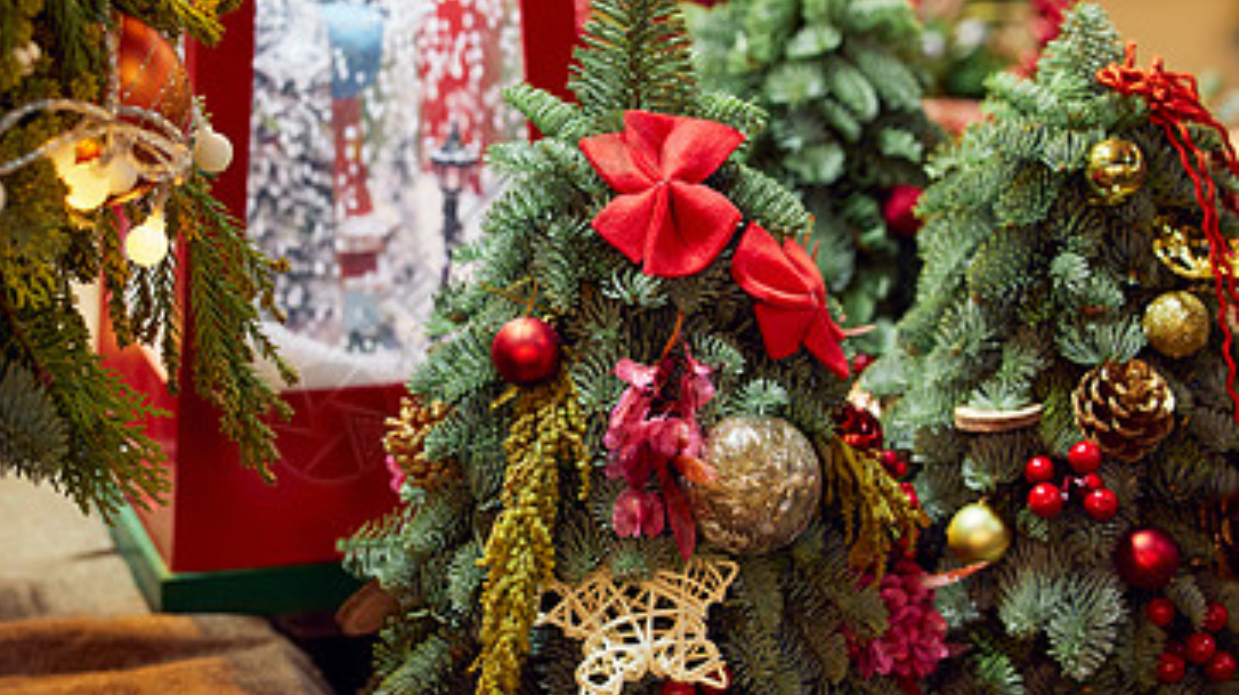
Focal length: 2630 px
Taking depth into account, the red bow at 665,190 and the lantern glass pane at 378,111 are 0.26 meters apart.
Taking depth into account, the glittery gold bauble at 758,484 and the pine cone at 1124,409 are 0.22 meters apart.
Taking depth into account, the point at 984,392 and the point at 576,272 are 0.24 meters apart.
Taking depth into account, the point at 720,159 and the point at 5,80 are 0.32 meters apart.
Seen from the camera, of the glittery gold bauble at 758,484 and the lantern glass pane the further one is the lantern glass pane.
